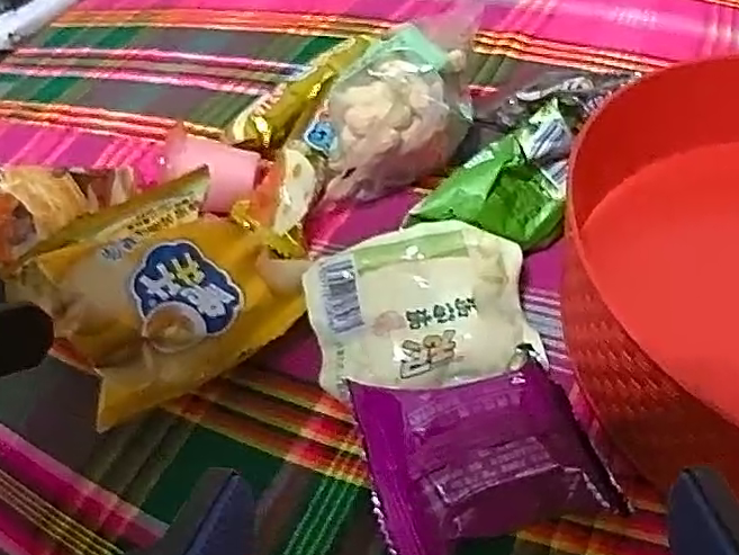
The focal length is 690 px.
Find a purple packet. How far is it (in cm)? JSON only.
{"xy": [474, 459], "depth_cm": 17.7}
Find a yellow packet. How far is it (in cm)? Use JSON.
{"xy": [162, 302], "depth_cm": 20.6}
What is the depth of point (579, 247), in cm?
19.5
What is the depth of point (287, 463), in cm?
21.5
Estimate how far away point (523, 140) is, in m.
0.24
